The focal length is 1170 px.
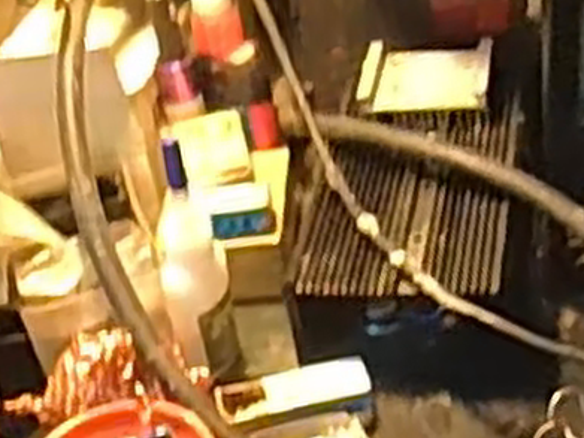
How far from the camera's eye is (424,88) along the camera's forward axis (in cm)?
60.5

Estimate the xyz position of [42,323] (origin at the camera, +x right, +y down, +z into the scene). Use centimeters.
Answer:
(-11.3, 4.8, 53.6)

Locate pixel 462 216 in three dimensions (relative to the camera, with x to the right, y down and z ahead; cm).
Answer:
(7.9, -0.1, 54.2)

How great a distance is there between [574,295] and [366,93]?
0.149 metres

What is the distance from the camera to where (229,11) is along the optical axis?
618 mm

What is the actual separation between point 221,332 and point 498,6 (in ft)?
0.795

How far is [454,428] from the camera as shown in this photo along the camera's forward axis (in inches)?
20.34

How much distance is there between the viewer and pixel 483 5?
2.114 feet

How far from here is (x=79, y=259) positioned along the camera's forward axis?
1.767ft

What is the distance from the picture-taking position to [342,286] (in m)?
0.519

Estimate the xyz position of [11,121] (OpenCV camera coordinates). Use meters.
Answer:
(-0.146, -0.050, 0.619)

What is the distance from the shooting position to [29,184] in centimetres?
62.0

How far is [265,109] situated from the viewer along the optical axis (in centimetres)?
63.8

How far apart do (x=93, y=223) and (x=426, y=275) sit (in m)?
0.147

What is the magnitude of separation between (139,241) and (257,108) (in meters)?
0.132

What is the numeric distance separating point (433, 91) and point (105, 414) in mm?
239

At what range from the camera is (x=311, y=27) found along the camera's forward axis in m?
0.669
